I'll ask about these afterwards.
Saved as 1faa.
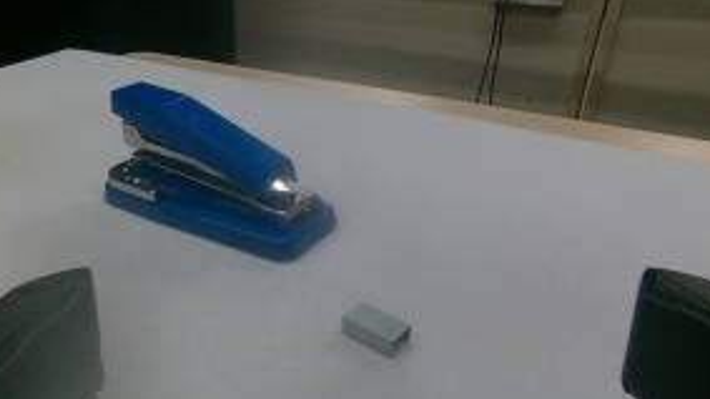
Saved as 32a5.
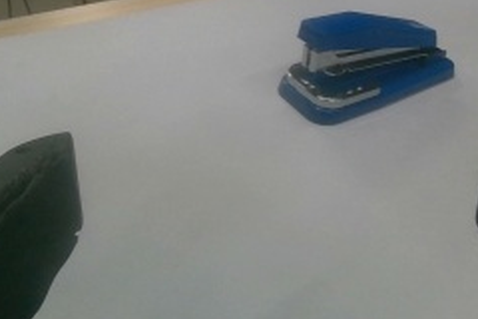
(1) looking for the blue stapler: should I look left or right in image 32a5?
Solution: right
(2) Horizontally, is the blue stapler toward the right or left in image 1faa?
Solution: left
